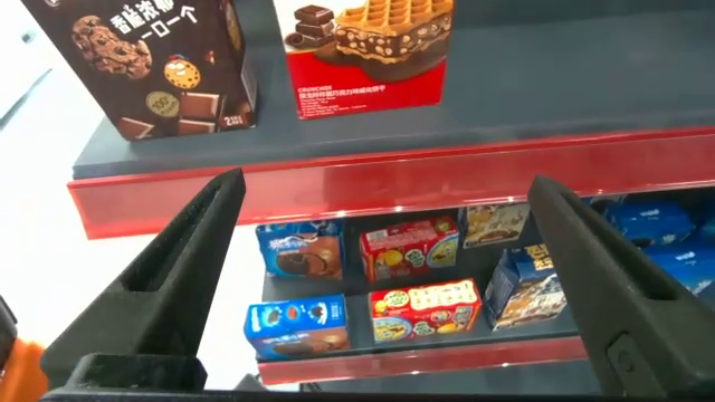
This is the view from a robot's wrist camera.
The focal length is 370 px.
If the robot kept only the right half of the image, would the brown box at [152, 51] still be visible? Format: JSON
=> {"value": "no"}
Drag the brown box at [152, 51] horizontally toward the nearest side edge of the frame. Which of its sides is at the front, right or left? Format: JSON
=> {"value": "left"}
